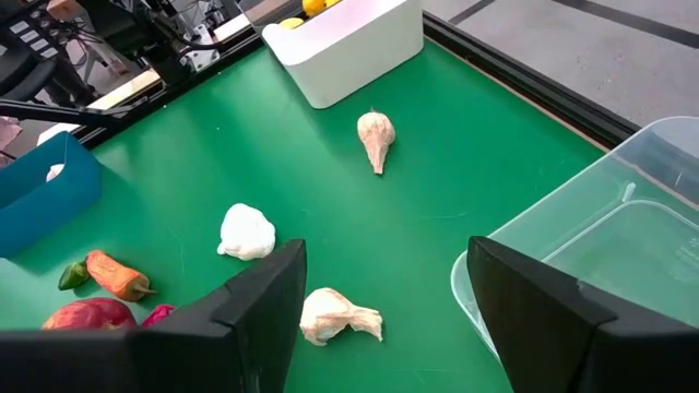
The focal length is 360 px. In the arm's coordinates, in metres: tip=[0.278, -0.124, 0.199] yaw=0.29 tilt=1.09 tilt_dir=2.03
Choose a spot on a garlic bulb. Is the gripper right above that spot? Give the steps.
Garlic bulb: at (377, 132)
Spot straight below the gripper: (448, 389)
Gap right in the picture ≈ -0.030 m
Gap up in the picture ≈ 0.244 m
Picture right, in the arm's axes = (cos(yaw), sin(yaw)) = (cos(0.29), sin(0.29)) = (0.958, 0.286)
Picture up, in the arm's axes = (-sin(yaw), cos(yaw)) = (-0.286, 0.958)
Move = gap right × picture right + gap up × picture up = -0.030 × (0.958, 0.286) + 0.244 × (-0.286, 0.958) = (-0.099, 0.225) m
Goal = tip + move = (0.278, -0.124) + (-0.099, 0.225) = (0.179, 0.101) m
Length of the move = √((-0.099)² + 0.225²) = 0.246 m
Lined up (within 0.02 m)? 0.246 ≥ 0.02, so no
